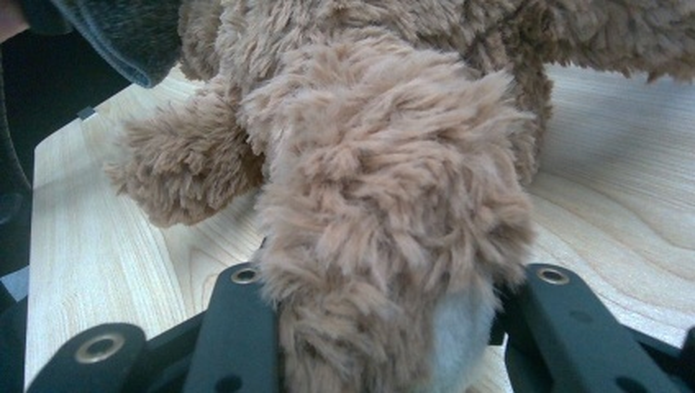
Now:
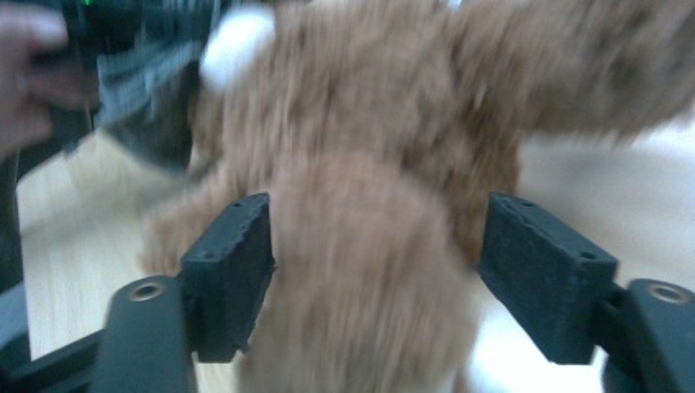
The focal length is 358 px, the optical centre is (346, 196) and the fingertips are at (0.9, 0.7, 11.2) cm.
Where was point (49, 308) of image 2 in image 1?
[50, 260]
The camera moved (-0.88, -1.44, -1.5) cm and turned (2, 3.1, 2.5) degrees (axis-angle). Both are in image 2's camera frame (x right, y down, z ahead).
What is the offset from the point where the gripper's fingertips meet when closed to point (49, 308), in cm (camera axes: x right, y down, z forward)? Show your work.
In image 1: (50, 260)
Lens distortion: small
With the camera's turn undone = (50, 260) rotated by (-2, -3.1, -2.5) degrees = (17, 290)
Shift in x = 17 - 49 = -32 px
Pixels from centre = 17 - 346 = -329 px
Depth = (focal length * move right - pixels from centre * move ahead) / shift = (358 * (-0.88) - (-329) * (-1.5)) / (-32) = (-315.04 - 493.5) / (-32) = -808.54 / (-32) = 25.3 cm
Right of the camera: about -21.2 cm
Down from the camera: about 8.1 cm
From the fingertips = (right, down, depth) - fingertips = (-21.2, 8.1, 25.3) - (0.9, 0.7, 11.2) = (-22.1, 7.4, 14.1) cm
Between the fingers? no
